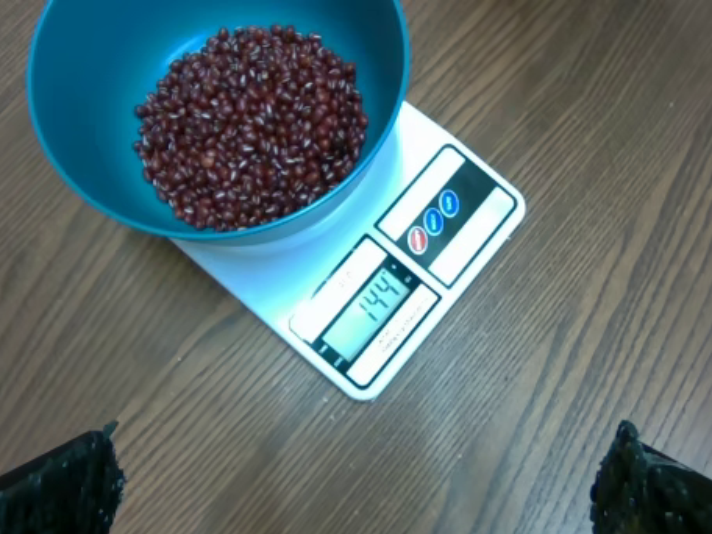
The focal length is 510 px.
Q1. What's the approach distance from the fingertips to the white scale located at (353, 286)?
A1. That'd be 0.180 m.

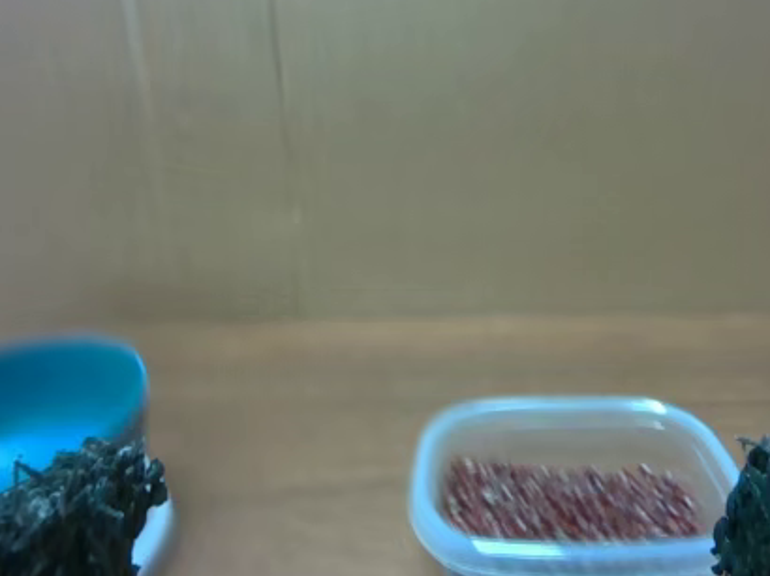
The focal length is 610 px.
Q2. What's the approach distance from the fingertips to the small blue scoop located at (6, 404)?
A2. That'd be 0.231 m.

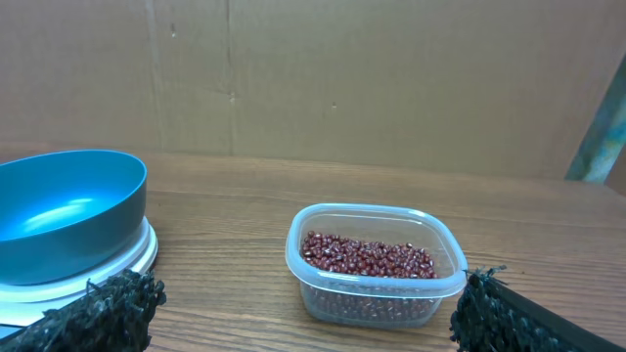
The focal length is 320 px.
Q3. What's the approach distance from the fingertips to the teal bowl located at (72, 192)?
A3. That'd be 0.250 m.

